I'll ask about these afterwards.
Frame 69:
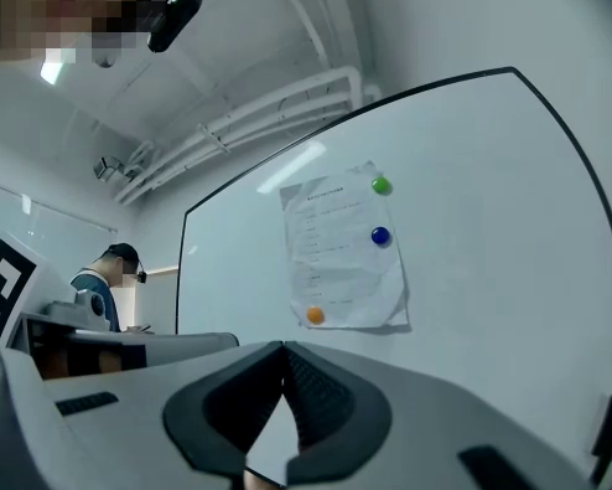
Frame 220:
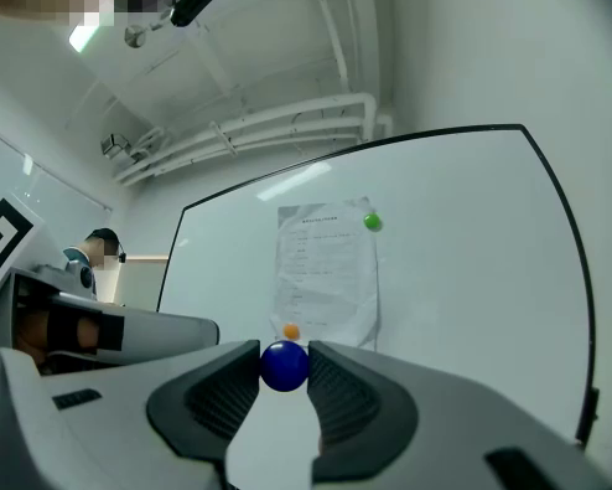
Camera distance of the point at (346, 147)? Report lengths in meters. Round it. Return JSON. {"result_m": 1.64}
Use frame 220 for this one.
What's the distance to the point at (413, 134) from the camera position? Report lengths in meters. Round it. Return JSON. {"result_m": 0.39}
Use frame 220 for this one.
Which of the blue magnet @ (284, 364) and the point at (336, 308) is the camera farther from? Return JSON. {"result": "point at (336, 308)"}
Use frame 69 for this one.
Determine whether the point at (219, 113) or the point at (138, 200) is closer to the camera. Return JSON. {"result": "point at (219, 113)"}
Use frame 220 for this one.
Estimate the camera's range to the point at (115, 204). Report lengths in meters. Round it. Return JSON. {"result_m": 2.06}
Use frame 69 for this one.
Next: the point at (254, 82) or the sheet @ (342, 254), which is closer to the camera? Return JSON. {"result": "sheet @ (342, 254)"}
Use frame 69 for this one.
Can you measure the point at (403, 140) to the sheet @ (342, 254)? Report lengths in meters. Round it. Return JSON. {"result_m": 0.25}
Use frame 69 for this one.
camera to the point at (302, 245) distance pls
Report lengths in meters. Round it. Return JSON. {"result_m": 0.38}
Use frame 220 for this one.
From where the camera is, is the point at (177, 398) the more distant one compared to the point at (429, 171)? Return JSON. {"result": false}
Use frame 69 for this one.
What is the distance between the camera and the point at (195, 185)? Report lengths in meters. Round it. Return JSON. {"result_m": 2.01}
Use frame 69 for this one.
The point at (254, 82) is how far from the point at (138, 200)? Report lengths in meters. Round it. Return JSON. {"result_m": 2.67}
